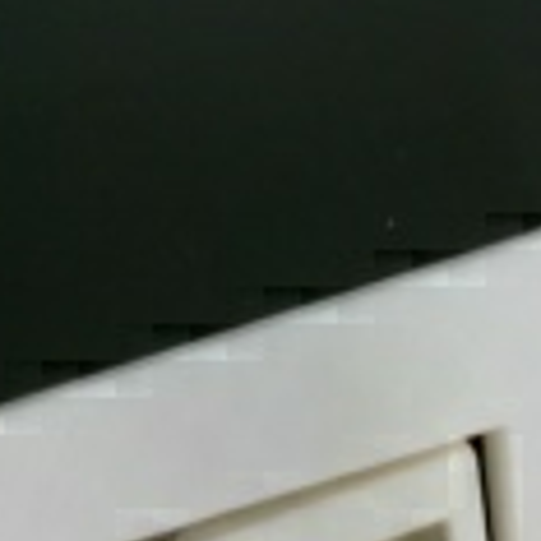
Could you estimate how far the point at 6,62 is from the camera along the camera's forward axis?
188 millimetres

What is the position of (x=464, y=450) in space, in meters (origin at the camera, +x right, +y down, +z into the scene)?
(0.041, 0.021, 0.151)

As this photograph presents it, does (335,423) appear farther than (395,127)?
No

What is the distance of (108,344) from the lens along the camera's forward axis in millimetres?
186

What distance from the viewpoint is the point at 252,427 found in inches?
6.06

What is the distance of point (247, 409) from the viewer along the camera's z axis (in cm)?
15.4

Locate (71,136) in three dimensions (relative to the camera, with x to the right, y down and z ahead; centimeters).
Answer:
(-5.0, -1.9, 18.6)

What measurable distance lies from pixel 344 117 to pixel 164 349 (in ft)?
0.183

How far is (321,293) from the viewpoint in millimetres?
181

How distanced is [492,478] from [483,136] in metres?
0.050

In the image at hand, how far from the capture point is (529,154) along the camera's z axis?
0.580 feet

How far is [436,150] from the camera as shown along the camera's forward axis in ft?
0.587

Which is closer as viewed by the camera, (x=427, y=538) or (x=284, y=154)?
(x=427, y=538)

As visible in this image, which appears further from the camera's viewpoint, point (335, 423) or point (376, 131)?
point (376, 131)

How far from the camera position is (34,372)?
0.614 ft

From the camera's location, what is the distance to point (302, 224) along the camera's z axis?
18.2cm

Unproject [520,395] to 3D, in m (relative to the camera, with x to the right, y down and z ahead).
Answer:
(0.052, 0.015, 0.150)

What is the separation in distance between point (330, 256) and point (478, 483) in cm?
4.9

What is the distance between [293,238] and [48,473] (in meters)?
0.065

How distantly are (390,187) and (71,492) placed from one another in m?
0.085
